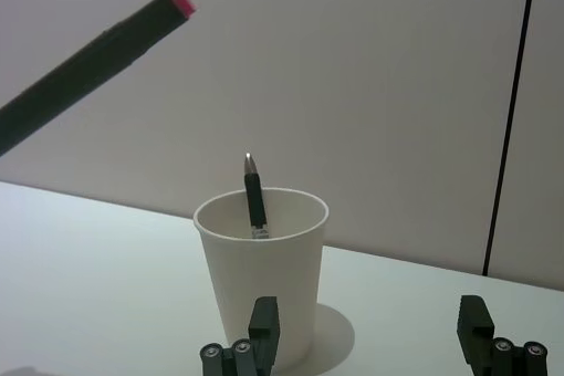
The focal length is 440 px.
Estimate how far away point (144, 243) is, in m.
0.484
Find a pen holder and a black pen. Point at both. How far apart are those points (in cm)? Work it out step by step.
Pen holder: at (249, 269), depth ≈ 26.1 cm
Black pen: at (252, 180), depth ≈ 31.9 cm
Difference in the image plane ≈ 5.9 cm
Depth difference = 31.9 - 26.1 = 5.8 cm
Straight-line distance = sqrt(difference in the image plane^2 + depth difference^2) = sqrt(5.9^2 + 5.8^2) = 8.3 cm
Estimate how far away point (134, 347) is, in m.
0.332
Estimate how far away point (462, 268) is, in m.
0.450
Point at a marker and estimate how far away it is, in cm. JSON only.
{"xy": [107, 55], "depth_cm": 18.2}
